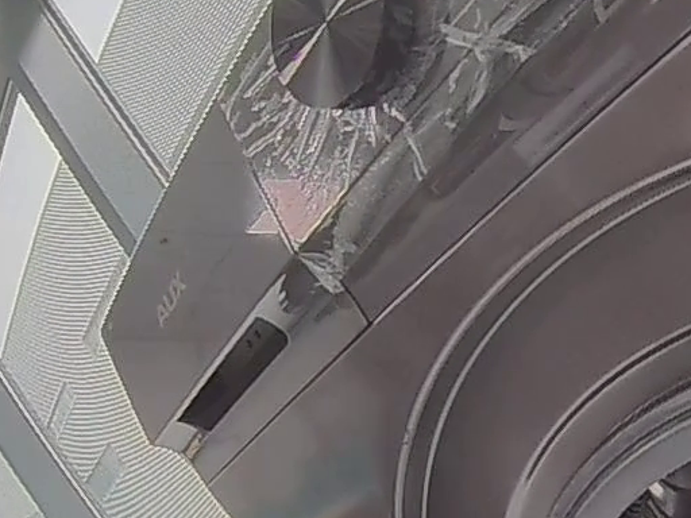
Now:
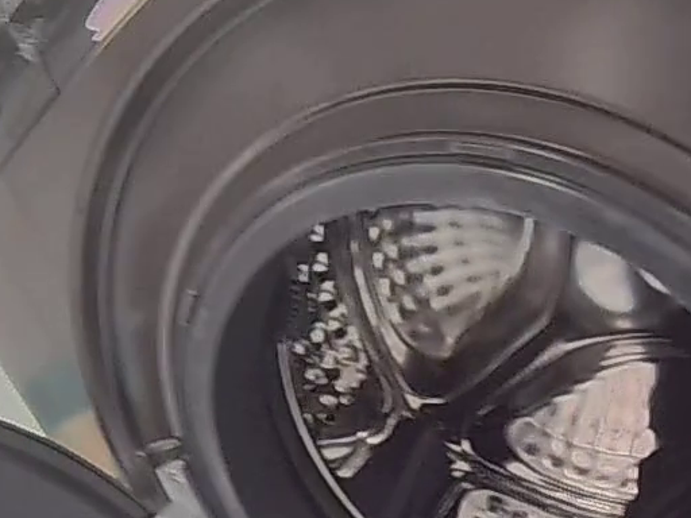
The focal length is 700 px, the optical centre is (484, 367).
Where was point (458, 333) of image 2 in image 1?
out of view
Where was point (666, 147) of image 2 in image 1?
out of view
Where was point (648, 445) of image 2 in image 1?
out of view
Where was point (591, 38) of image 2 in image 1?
out of view
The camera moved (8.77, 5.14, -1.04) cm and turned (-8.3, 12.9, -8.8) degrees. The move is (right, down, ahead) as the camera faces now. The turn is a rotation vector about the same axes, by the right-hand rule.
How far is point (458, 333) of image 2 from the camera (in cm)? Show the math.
In image 1: out of view, so can't triangulate
Depth by eye ≈ 61.8 cm
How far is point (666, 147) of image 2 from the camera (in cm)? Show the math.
In image 1: out of view, so can't triangulate
Depth by eye ≈ 20.0 cm
